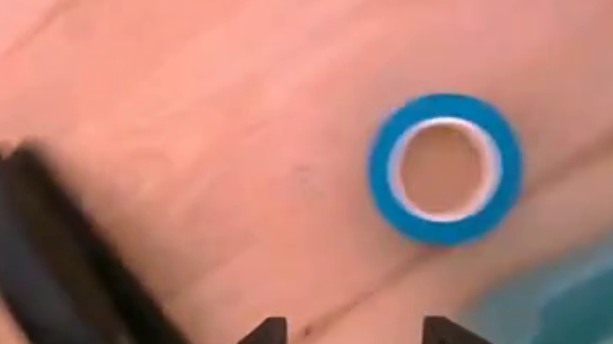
If the gripper needs to reach the black stapler, does it go left or right from the camera's viewpoint?
(A) right
(B) left
=> B
Printed on a clear overhead transparency and flipped over, which side of the blue tape roll would the black stapler show up on, left or right?
(A) right
(B) left
=> A
To tap the blue tape roll on the edge farthest from the gripper, which edge should the gripper aim for, right or left as seen by the camera?
(A) right
(B) left
=> A
